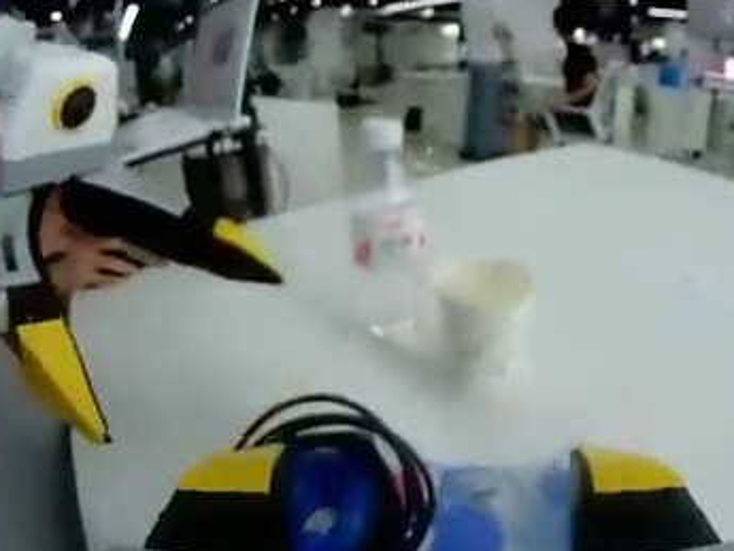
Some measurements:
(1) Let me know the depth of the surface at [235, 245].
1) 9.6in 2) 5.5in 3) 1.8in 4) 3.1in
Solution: 1) 9.6in
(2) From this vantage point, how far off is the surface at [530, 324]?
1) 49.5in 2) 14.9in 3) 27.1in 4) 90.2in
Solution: 2) 14.9in
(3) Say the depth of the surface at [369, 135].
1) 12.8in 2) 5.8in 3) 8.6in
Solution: 1) 12.8in
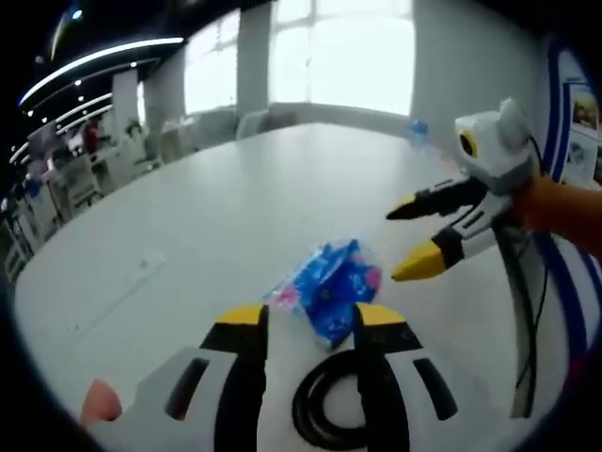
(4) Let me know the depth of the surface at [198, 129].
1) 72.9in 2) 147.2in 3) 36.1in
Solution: 1) 72.9in
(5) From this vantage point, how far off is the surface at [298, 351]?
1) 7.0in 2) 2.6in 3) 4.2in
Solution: 1) 7.0in
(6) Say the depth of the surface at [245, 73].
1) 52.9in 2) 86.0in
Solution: 2) 86.0in
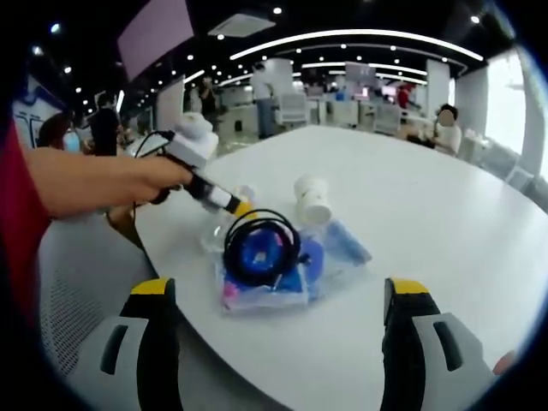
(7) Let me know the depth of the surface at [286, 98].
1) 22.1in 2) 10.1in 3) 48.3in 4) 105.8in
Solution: 4) 105.8in
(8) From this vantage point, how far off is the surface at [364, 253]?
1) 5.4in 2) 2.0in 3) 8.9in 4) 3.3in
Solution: 3) 8.9in
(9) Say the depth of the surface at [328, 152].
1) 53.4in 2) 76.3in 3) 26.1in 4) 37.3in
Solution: 3) 26.1in
